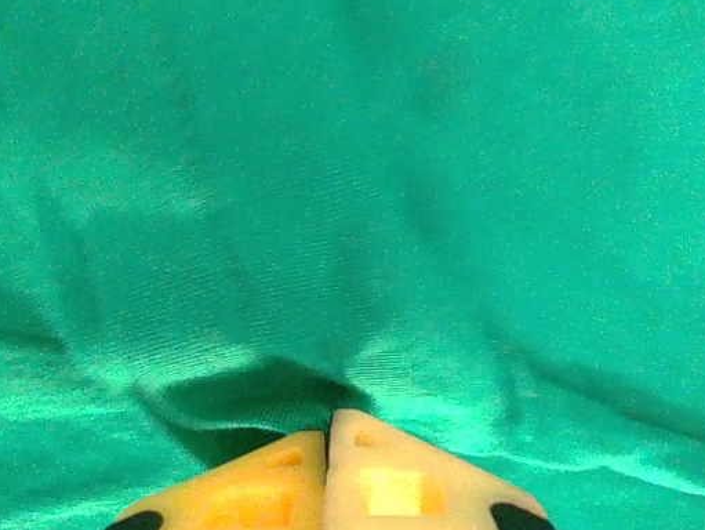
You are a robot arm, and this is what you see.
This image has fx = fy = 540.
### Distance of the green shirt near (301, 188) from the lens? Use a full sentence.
The green shirt near (301, 188) has a depth from the camera of 96 mm.

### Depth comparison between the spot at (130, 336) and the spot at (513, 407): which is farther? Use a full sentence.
Between the spot at (130, 336) and the spot at (513, 407), the object deeper in the scene is the spot at (513, 407).

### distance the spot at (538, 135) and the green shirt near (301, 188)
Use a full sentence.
Going straight from the spot at (538, 135) to the green shirt near (301, 188) covers 53 mm.

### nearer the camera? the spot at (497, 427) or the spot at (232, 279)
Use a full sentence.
Looking at the spot at (497, 427) and the spot at (232, 279), the camera sits closer to the spot at (232, 279).

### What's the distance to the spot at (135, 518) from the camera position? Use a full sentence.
The spot at (135, 518) is at a depth of 62 mm.

